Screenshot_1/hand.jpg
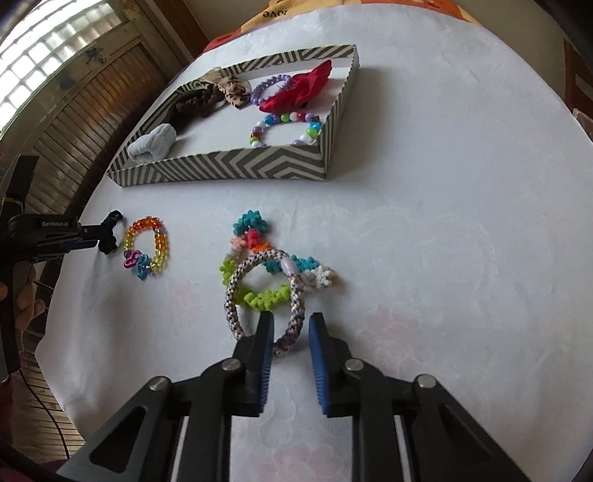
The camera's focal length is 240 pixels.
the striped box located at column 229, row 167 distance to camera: 0.186 m
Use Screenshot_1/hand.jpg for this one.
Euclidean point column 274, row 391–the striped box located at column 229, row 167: 0.168 m
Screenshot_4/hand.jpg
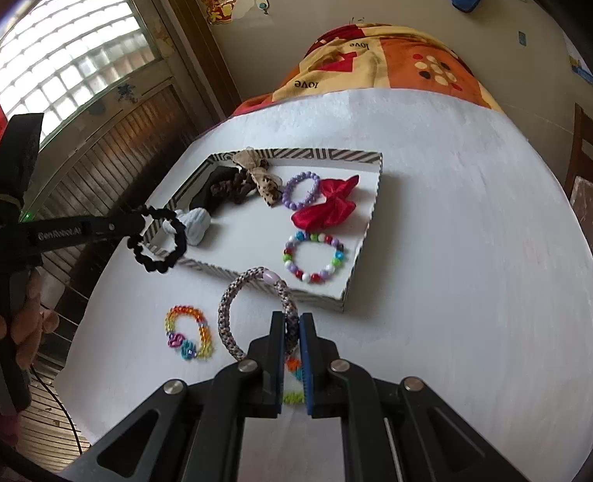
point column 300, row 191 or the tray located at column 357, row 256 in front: the tray located at column 357, row 256
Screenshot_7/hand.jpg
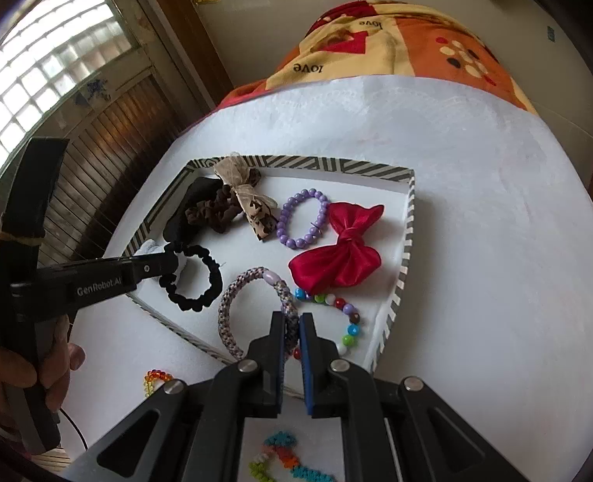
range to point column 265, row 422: 0.154 m
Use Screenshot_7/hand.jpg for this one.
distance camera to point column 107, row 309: 0.270 m
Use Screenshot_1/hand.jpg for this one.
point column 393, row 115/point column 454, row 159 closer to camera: point column 454, row 159
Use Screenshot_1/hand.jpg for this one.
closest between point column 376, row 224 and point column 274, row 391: point column 274, row 391
